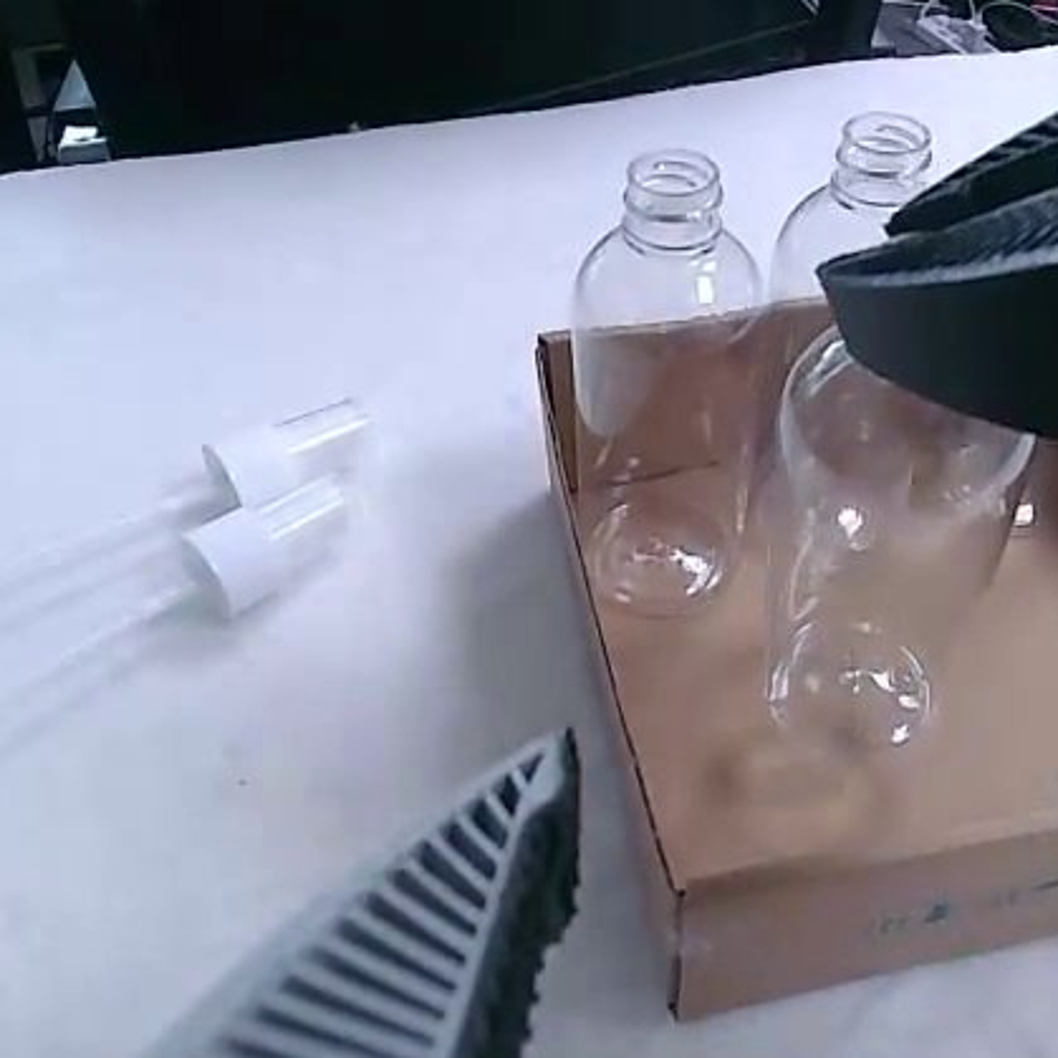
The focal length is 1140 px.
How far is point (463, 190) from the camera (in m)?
0.498
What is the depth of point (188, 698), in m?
0.327
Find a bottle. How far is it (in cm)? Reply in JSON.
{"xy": [670, 286], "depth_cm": 26.7}
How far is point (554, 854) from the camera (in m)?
0.109
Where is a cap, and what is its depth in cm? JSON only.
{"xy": [243, 556], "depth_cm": 33.8}
